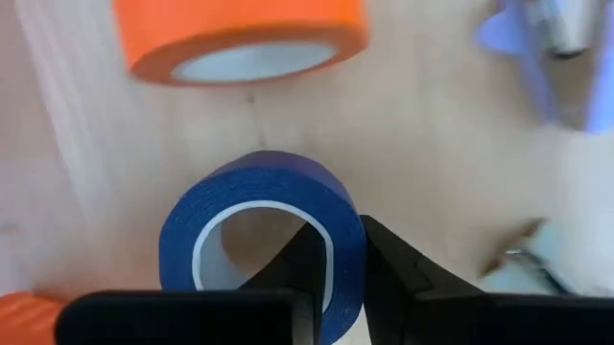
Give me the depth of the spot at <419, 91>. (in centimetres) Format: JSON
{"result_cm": 11.8}
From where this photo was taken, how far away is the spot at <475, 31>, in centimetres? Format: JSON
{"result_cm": 11.5}
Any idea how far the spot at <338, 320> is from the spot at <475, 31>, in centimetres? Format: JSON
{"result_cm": 11.3}
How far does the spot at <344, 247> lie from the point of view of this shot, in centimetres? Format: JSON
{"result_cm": 8.4}
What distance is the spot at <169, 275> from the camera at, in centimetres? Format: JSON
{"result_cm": 8.7}
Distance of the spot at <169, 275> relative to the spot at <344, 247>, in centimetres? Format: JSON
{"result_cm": 5.0}
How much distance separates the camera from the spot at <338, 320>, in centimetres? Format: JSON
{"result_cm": 8.8}
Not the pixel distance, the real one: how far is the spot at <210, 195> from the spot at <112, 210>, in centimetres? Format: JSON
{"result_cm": 6.5}
